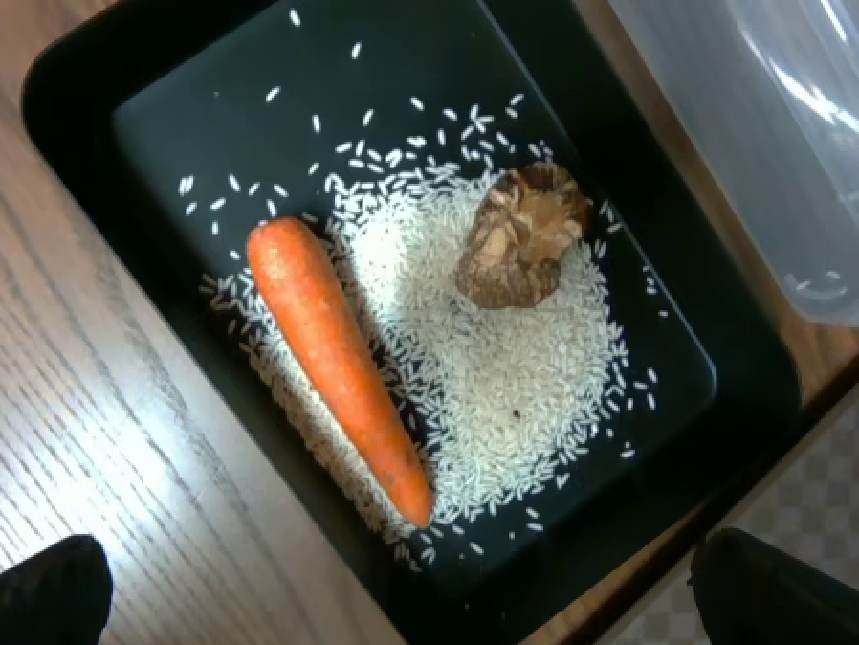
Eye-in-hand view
If this photo were printed as a transparency, would the black tray at (142, 98) appear on the left or right when viewed face-down?
Answer:
right
If this photo were rotated a quarter turn anticlockwise, which part would the carrot end up in, bottom or top?
Answer:
bottom
From the point of view of a person staring straight into this camera, is the carrot toward their left or right?
Answer:
right
